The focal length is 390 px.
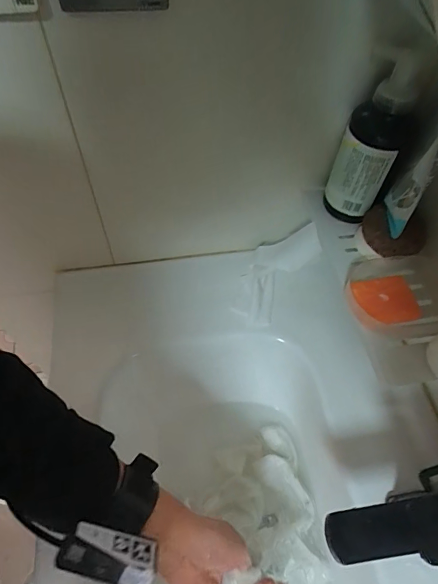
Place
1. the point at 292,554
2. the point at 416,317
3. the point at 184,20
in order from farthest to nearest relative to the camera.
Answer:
the point at 292,554, the point at 416,317, the point at 184,20

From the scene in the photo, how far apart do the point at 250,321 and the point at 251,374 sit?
8.1cm

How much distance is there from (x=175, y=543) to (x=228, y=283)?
0.335 meters

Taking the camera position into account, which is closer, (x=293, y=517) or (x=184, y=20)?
(x=184, y=20)

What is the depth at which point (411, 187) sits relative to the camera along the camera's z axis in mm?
400

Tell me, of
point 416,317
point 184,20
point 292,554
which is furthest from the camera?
point 292,554

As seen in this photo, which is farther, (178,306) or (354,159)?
(178,306)

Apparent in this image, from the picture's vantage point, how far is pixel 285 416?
0.571 m

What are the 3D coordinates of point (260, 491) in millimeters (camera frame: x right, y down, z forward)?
(57, 276, 534)

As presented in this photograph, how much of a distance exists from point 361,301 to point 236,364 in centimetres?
21.6

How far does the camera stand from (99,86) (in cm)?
47.6

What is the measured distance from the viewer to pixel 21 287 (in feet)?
1.979

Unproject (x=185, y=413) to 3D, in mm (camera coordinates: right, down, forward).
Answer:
(-47, 172, 547)

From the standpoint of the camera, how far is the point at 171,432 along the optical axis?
53.4cm

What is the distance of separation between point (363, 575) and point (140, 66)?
2.159 feet

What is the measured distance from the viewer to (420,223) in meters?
0.439

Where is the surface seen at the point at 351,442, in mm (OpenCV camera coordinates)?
(166, 189, 485)

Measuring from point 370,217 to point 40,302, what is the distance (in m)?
0.506

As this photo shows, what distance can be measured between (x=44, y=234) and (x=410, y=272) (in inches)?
18.97

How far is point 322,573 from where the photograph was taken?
0.488 metres

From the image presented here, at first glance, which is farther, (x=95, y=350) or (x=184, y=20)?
(x=95, y=350)

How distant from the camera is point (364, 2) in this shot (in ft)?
1.112

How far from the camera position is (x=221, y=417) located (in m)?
0.564
